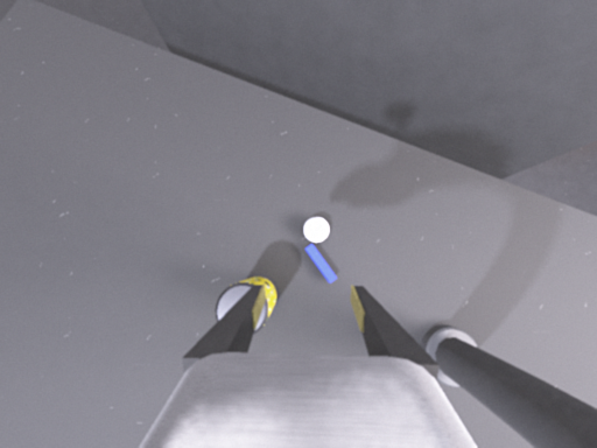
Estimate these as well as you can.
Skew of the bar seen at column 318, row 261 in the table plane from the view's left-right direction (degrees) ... 54
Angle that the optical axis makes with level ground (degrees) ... 80
